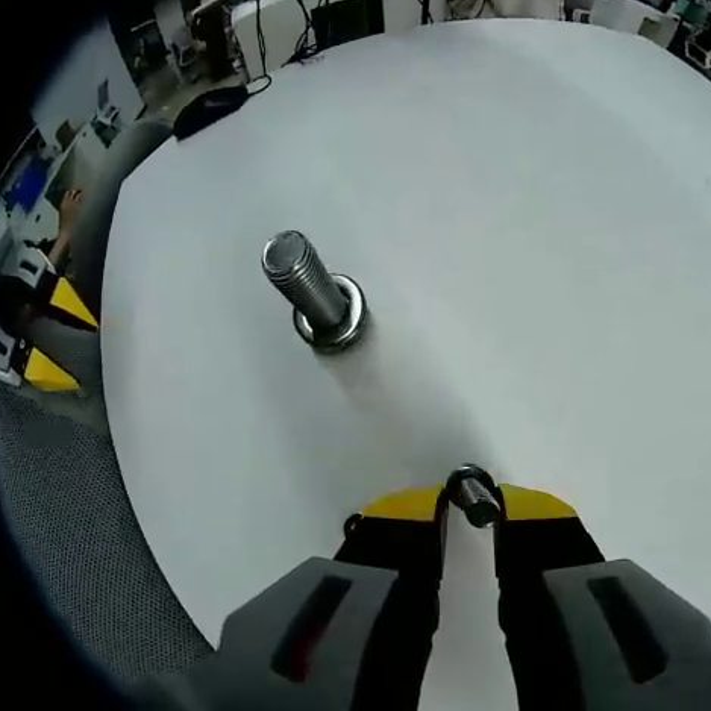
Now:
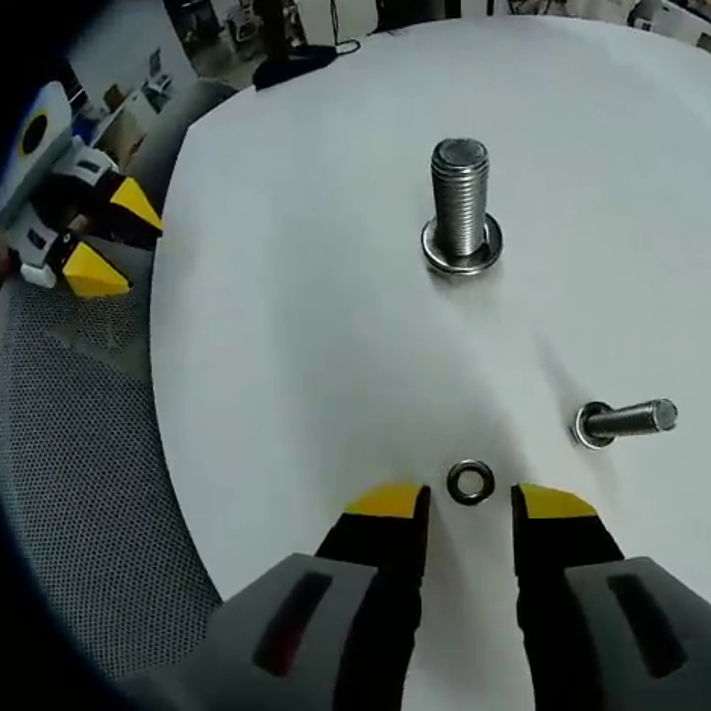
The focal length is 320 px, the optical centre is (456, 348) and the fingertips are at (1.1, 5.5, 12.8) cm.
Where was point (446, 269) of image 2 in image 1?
[318, 345]
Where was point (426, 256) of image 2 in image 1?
[301, 335]
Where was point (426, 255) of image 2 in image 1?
[300, 334]
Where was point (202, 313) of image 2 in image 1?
[145, 388]
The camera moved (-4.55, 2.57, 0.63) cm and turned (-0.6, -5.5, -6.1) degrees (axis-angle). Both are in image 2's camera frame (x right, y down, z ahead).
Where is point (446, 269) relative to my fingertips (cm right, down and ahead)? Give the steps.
Match in image 1: (318, 345)
Lens distortion: too large to triangulate
Depth by eye ~ 13.7 cm
Right of the camera = (x - centre x) * depth / focal length = (446 - 456) * 13.7 / 320 = -0.4 cm
Down from the camera = (y - centre y) * depth / focal length = (269 - 348) * 13.7 / 320 = -3.4 cm
From the fingertips = (right, down, depth) - fingertips = (-0.4, -3.4, 13.7) - (1.1, 5.5, 12.8) = (-1.5, -8.9, 0.9) cm
Between the fingers? no
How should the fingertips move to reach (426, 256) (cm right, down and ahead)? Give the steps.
Match in image 1: (301, 335)
Lens distortion: too large to triangulate
Depth by eye ~ 13.9 cm
Right of the camera = (x - centre x) * depth / focal length = (426 - 456) * 13.9 / 320 = -1.3 cm
Down from the camera = (y - centre y) * depth / focal length = (256 - 348) * 13.9 / 320 = -4.0 cm
From the fingertips = (right, down, depth) - fingertips = (-1.3, -4.0, 13.9) - (1.1, 5.5, 12.8) = (-2.4, -9.5, 1.1) cm
Between the fingers? no
